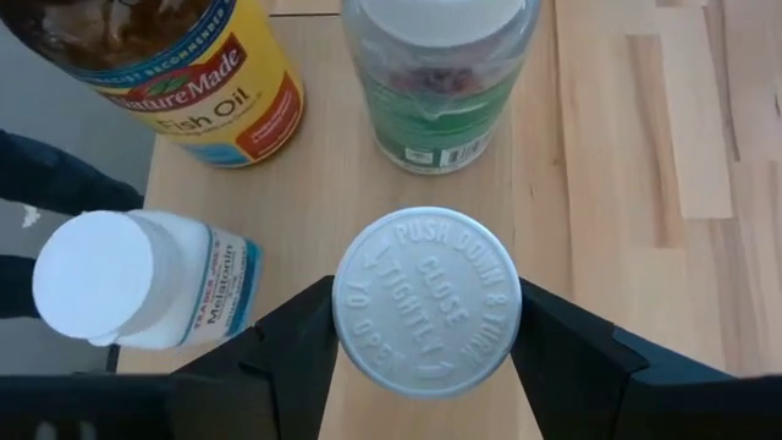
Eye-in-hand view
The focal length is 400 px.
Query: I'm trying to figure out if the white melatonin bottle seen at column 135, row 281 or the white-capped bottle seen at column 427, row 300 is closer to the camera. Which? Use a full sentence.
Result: Weighing the white melatonin bottle seen at column 135, row 281 against the white-capped bottle seen at column 427, row 300 for camera distance, the nearer is the white-capped bottle.
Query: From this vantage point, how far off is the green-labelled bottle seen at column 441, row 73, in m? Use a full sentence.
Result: The green-labelled bottle seen at column 441, row 73 sits 0.115 m from the camera.
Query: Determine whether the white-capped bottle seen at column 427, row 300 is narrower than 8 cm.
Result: Yes.
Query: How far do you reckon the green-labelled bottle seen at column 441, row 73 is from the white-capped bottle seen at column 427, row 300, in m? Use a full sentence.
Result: The distance separating the green-labelled bottle seen at column 441, row 73 and the white-capped bottle seen at column 427, row 300 is roughly 0.068 m.
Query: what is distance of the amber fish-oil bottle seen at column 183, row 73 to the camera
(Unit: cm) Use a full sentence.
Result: Along the camera's viewing axis, the amber fish-oil bottle seen at column 183, row 73 is 12.9 cm out.
